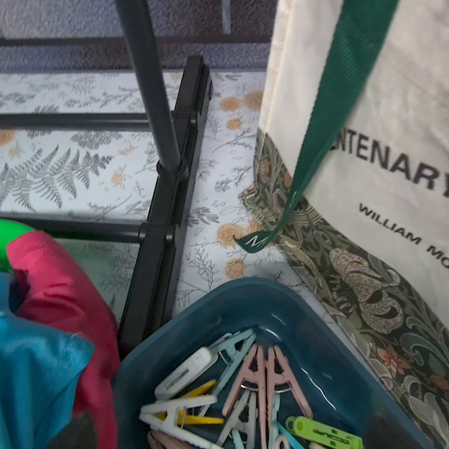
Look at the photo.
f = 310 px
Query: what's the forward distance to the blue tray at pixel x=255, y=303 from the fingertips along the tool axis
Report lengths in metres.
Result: Around 0.151 m.
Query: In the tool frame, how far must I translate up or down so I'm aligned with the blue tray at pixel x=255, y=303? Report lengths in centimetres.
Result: 6.4 cm down.
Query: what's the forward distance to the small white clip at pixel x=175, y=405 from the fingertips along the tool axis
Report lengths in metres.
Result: Around 0.099 m.
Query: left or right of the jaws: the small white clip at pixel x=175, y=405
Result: Left.
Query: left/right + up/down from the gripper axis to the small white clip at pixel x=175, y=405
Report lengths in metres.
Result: 0.041 m left, 0.115 m down.
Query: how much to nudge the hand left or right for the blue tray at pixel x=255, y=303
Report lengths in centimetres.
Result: 2.2 cm right.
